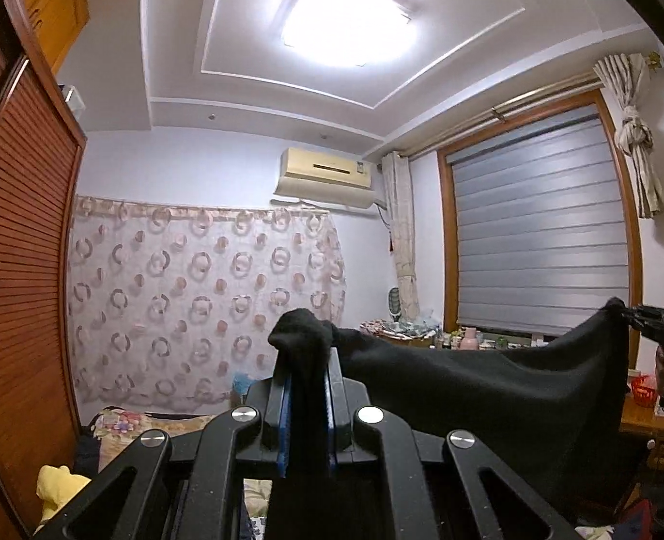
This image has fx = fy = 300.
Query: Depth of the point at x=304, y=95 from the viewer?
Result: approx. 1.73 m
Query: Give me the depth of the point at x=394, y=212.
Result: approx. 2.37 m
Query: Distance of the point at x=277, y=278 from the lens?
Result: approx. 2.16 m
